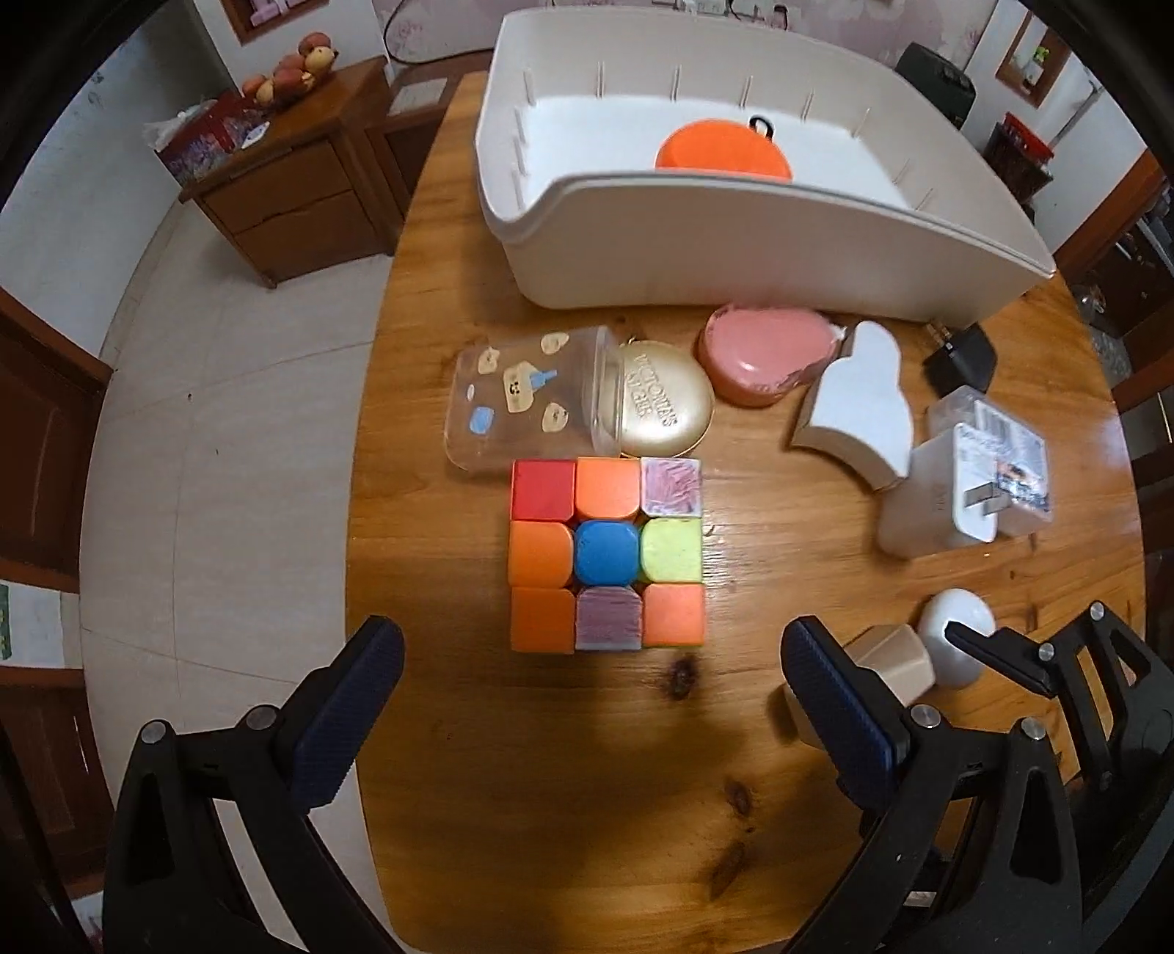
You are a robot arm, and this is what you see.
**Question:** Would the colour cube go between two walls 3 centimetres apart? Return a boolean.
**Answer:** False

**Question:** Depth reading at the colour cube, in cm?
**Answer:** 12.6

